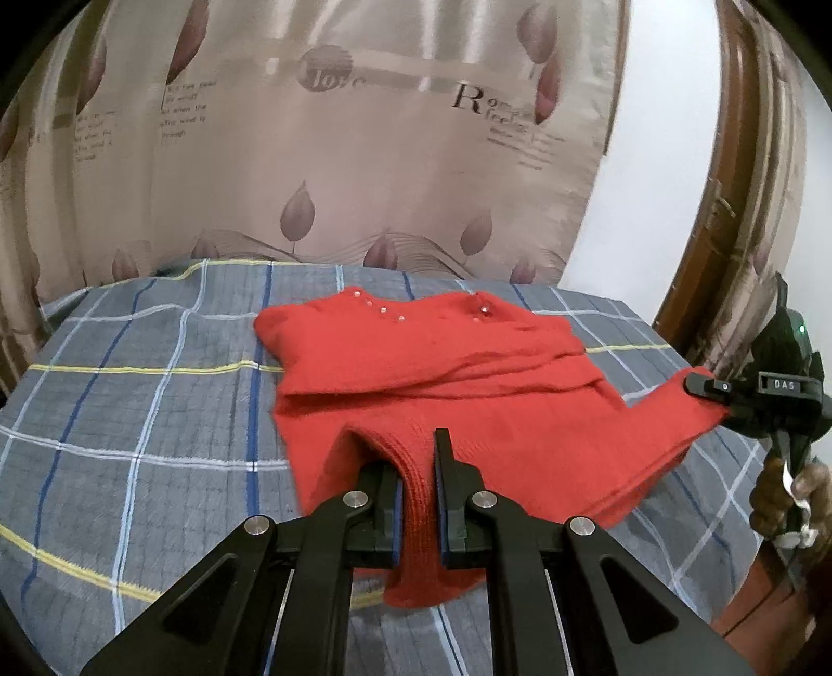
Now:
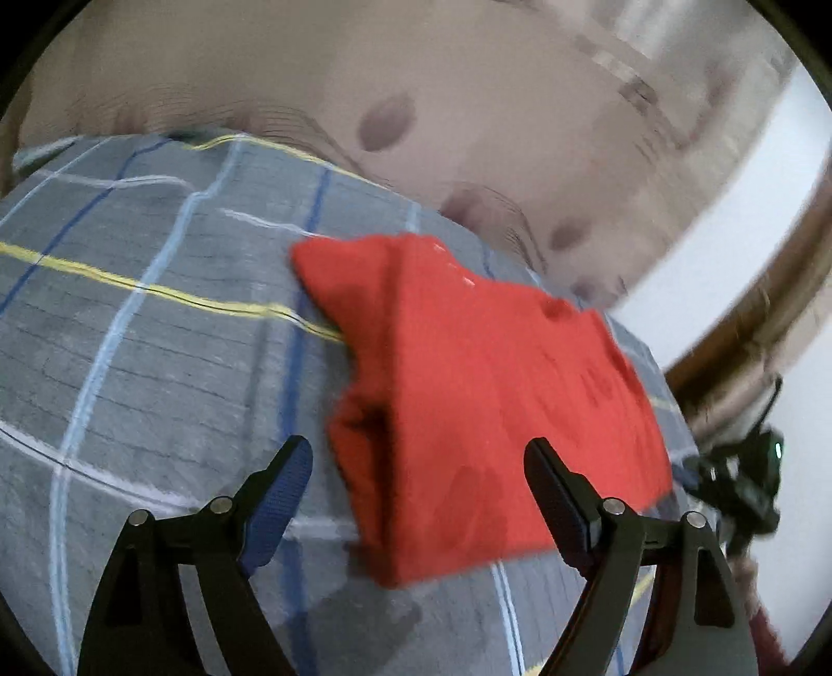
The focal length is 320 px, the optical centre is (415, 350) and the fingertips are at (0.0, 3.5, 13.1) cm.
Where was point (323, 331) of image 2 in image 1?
[273, 368]
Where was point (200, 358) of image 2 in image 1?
[207, 396]
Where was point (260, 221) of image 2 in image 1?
[231, 317]
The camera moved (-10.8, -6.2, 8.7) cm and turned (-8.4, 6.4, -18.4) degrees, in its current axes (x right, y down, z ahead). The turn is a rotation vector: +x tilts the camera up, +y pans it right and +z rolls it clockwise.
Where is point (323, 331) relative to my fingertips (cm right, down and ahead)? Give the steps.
Match in image 1: (273, 368)
Lens distortion: too large to triangulate
Depth ≈ 18.5 cm
Right of the camera ≈ -5.5 cm
Down from the camera ≈ -1.1 cm
From the fingertips = (right, down, depth) − fingertips = (-5.5, -1.1, 18.5) − (0.0, 3.5, 13.1) = (-5.5, -4.6, 5.4) cm
Between the fingers? no
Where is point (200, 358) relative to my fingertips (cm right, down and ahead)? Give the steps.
Match in image 1: (207, 396)
Lens distortion: too large to triangulate
Depth ≈ 13.5 cm
Right of the camera ≈ -10.8 cm
Down from the camera ≈ 0.4 cm
From the fingertips = (right, down, depth) − fingertips = (-10.8, 0.4, 13.5) − (0.0, 3.5, 13.1) = (-10.8, -3.1, 0.4) cm
Between the fingers? no
